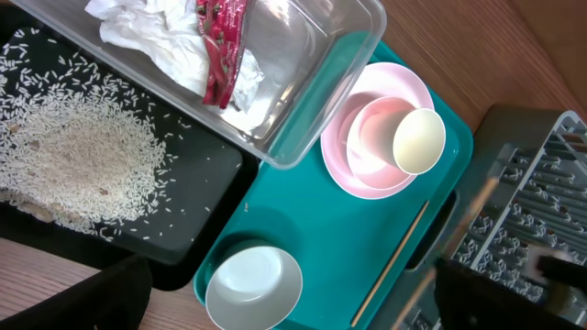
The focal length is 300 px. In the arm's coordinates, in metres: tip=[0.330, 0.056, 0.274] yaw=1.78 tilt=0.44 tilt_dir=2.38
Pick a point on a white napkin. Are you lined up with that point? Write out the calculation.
White napkin: pixel (149, 27)
Spot straight below the gripper: (207, 147)
Offset right in the image: about -0.049 m
Offset up in the image: about 0.121 m
Image right, in the arm's axes = (cos(yaw), sin(yaw)) = (cos(1.78), sin(1.78)) = (-0.208, 0.978)
Image up, in the arm's axes = (-sin(yaw), cos(yaw)) = (-0.978, -0.208)
Move = offset right * image right + offset up * image up = -0.049 * (-0.208, 0.978) + 0.121 * (-0.978, -0.208) = (-0.108, -0.073) m
Target = tip + move = (0.330, 0.056) + (-0.108, -0.073) = (0.222, -0.017) m
Distance to move = sqrt((-0.108)^2 + (-0.073)^2) = 0.130 m
Lined up (within 0.02 m)? 0.130 >= 0.02, so no
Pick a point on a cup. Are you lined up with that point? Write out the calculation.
Cup: pixel (402, 136)
Spot straight below the gripper: (207, 147)
Offset right in the image: about 0.203 m
Offset up in the image: about 0.016 m
Image right, in the arm's axes = (cos(yaw), sin(yaw)) = (cos(1.78), sin(1.78)) = (-0.208, 0.978)
Image up, in the arm's axes = (-sin(yaw), cos(yaw)) = (-0.978, -0.208)
Move = offset right * image right + offset up * image up = 0.203 * (-0.208, 0.978) + 0.016 * (-0.978, -0.208) = (-0.058, 0.195) m
Target = tip + move = (0.330, 0.056) + (-0.058, 0.195) = (0.272, 0.251) m
Distance to move = sqrt((-0.058)^2 + 0.195^2) = 0.203 m
Lined up (within 0.02 m)? 0.203 >= 0.02, so no
